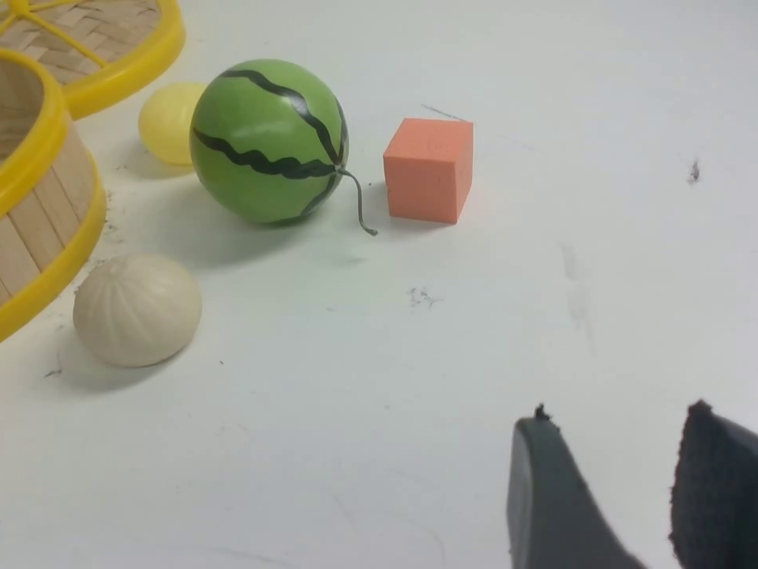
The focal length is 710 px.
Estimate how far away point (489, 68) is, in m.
0.446
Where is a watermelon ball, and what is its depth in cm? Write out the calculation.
Pixel: (268, 127)
Opposite edges: (247, 61), (290, 221)
Apparent span = √((290 - 247)² + (221 - 61)²) = 166 px
True span ≈ 7.6 cm
Depth = focal length × true span / apparent span = 710 × 7.6 / 166 = 32.5 cm
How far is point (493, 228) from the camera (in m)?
0.343
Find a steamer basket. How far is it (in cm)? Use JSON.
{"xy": [13, 210], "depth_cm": 31.9}
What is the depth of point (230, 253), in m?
0.358
